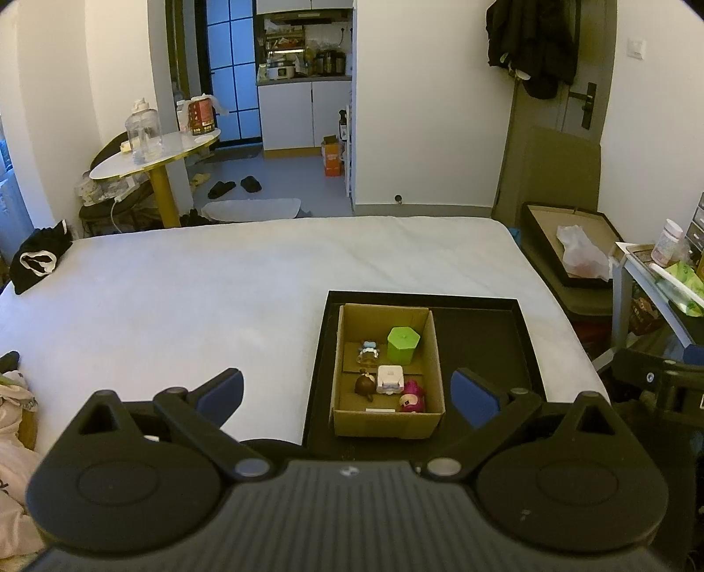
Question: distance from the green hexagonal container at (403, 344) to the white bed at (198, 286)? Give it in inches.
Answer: 19.6 inches.

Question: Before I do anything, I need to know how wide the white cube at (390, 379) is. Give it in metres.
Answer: 0.042 metres.

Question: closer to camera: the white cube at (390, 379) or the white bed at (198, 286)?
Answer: The white cube.

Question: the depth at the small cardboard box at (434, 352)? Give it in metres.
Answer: 0.475 metres.

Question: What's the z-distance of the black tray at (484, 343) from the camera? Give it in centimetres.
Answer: 58.9 centimetres.

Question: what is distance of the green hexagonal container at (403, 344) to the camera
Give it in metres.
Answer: 0.525 metres.

